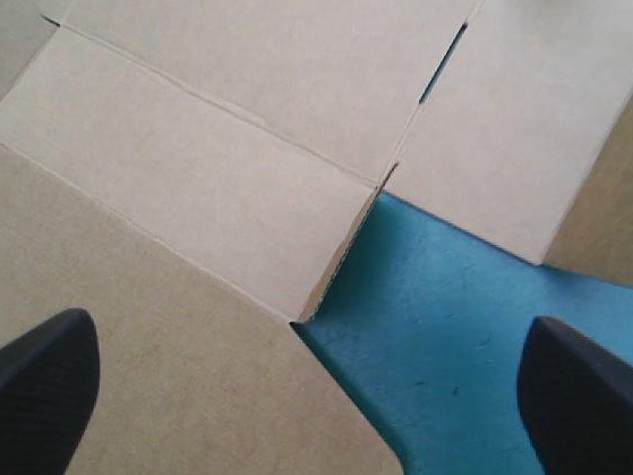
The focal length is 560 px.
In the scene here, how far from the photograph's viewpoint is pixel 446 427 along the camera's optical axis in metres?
0.318

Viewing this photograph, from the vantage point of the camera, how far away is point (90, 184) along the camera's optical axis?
393mm

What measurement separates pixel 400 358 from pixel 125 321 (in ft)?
0.590

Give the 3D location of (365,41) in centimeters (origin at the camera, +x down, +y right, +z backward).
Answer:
(-13.0, 3.2, -36.5)

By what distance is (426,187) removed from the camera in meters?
0.340

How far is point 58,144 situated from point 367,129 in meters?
0.227

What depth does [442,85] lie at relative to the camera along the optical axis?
1.142 ft

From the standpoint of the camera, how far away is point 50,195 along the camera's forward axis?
0.399 metres

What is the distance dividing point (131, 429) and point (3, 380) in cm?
29.6

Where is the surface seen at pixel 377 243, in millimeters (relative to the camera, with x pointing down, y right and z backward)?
(3, 37, -342)

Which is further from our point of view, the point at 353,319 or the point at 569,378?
the point at 353,319

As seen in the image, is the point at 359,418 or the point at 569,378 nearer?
the point at 569,378

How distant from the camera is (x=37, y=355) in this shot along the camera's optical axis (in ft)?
0.319

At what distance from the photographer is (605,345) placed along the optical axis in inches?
12.05

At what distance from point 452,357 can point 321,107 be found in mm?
175

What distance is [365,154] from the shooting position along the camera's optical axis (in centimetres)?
35.2

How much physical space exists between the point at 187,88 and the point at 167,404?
21.1 cm

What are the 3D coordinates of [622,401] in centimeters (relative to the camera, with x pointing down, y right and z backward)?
(2.5, 4.7, -9.0)

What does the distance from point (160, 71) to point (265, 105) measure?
87 mm

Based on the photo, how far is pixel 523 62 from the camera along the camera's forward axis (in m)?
0.339

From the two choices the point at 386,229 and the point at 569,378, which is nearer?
the point at 569,378
